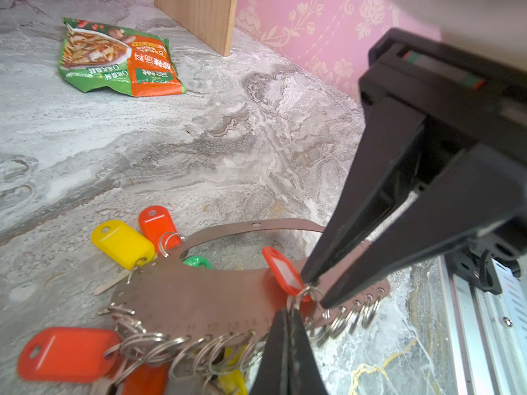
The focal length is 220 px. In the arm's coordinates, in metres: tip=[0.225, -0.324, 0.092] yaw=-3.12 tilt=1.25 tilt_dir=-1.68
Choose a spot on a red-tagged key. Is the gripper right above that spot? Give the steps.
Red-tagged key: at (61, 355)
Spot straight below the gripper: (244, 359)
Error right in the picture ≈ -0.094 m
Error up in the picture ≈ -0.005 m
Picture right, in the arm's axes = (cos(yaw), sin(yaw)) = (cos(-3.12), sin(-3.12)) = (-1.000, -0.022)
Picture up, in the arm's axes = (-sin(yaw), cos(yaw)) = (0.022, -1.000)
Move = error right × picture right + error up × picture up = -0.094 × (-1.000, -0.022) + (-0.005) × (0.022, -1.000) = (0.094, 0.007) m
Target = tip + move = (0.225, -0.324) + (0.094, 0.007) = (0.319, -0.317) m
Length of the move = √(0.094² + 0.007²) = 0.094 m
Lined up (within 0.02 m)? 0.094 ≥ 0.02, so no
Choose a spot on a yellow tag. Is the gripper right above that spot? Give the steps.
Yellow tag: at (116, 237)
Spot straight below the gripper: (244, 359)
Error right in the picture ≈ -0.103 m
Error up in the picture ≈ 0.063 m
Picture right, in the arm's axes = (cos(yaw), sin(yaw)) = (cos(-3.12), sin(-3.12)) = (-1.000, -0.022)
Picture up, in the arm's axes = (-sin(yaw), cos(yaw)) = (0.022, -1.000)
Move = error right × picture right + error up × picture up = -0.103 × (-1.000, -0.022) + 0.063 × (0.022, -1.000) = (0.104, -0.061) m
Target = tip + move = (0.225, -0.324) + (0.104, -0.061) = (0.329, -0.385) m
Length of the move = √(0.104² + (-0.061)²) = 0.121 m
Lined up (within 0.02 m)? 0.121 ≥ 0.02, so no
